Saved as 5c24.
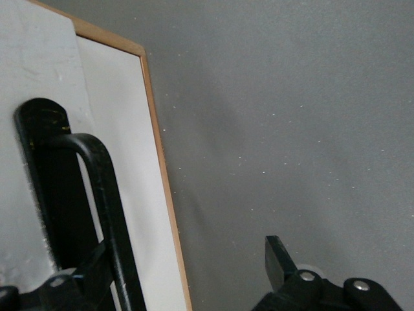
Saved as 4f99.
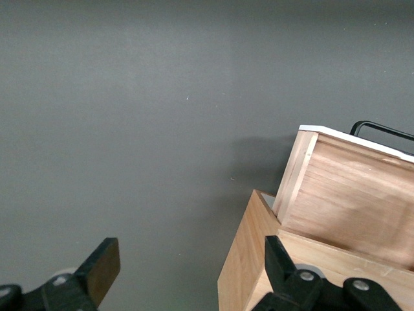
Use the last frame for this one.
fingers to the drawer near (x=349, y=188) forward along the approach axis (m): 0.28
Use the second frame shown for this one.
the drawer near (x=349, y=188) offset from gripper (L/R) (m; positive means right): +0.26
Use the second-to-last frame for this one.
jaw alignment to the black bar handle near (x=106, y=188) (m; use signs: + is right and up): (-0.04, +0.05)
